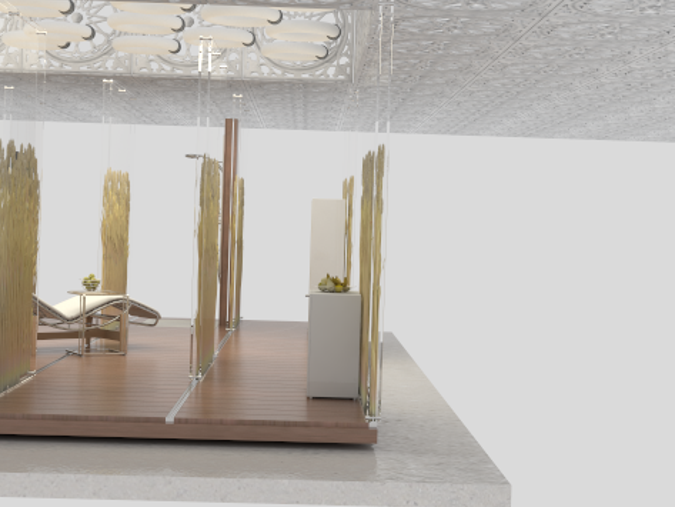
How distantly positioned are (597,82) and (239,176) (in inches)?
156

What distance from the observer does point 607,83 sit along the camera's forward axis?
13339mm

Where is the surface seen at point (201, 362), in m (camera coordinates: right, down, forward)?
(-1.02, 0.82, 9.57)

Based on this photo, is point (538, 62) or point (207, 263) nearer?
point (207, 263)

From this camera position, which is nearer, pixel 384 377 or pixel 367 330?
pixel 367 330

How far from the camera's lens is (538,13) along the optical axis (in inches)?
363

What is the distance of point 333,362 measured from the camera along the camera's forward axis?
8.79 meters

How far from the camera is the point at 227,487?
683cm

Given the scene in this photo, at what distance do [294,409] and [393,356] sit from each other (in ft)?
17.2

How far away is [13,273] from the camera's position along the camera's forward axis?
873 cm

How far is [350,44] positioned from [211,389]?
6066mm

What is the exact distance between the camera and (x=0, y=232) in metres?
8.33

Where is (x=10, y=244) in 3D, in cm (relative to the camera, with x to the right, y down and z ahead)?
(-222, -6, 862)

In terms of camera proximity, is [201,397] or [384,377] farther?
[384,377]

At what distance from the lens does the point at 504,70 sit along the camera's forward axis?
493 inches

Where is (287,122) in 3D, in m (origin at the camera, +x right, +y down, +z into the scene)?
(-0.79, -2.06, 19.86)

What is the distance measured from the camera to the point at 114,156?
43.0 ft

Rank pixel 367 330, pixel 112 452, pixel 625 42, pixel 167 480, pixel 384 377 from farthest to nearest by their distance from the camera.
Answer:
1. pixel 384 377
2. pixel 625 42
3. pixel 367 330
4. pixel 112 452
5. pixel 167 480

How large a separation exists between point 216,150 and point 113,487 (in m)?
4.10

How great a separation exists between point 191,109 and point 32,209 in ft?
29.4

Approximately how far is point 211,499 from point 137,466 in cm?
52

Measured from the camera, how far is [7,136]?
8.43m

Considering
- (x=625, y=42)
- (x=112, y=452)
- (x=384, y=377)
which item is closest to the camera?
(x=112, y=452)
